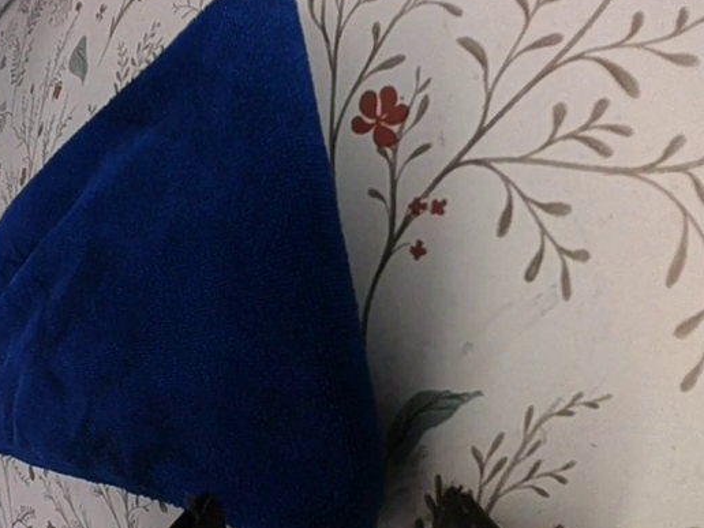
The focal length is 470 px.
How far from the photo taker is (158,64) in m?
0.132

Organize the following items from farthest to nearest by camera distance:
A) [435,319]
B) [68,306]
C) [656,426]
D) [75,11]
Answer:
[75,11]
[68,306]
[435,319]
[656,426]

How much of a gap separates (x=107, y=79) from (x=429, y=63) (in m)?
0.149

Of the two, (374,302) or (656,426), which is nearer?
(656,426)

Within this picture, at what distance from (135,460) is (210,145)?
0.351ft

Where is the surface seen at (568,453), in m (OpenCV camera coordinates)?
(0.045, 0.038, 0.083)

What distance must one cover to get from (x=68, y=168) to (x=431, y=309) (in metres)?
0.155

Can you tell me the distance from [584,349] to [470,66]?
0.217 feet

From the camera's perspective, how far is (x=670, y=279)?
0.075 m

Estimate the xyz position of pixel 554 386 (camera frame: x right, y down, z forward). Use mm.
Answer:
(41, 24, 86)

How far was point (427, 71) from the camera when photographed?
0.103 metres

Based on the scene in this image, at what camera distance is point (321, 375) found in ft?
0.344

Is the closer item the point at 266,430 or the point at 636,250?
the point at 636,250

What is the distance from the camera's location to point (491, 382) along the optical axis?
0.304 ft

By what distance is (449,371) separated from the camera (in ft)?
0.319

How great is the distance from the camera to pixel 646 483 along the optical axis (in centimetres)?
7.4

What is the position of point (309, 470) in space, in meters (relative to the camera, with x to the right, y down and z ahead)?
(-0.010, 0.050, 0.106)

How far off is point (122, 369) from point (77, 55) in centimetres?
16.8

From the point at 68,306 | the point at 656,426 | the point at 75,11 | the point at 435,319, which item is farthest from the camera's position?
the point at 75,11

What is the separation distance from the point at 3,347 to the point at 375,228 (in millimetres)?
216

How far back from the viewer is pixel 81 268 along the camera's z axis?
6.06 inches

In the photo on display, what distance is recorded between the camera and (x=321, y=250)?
0.345ft
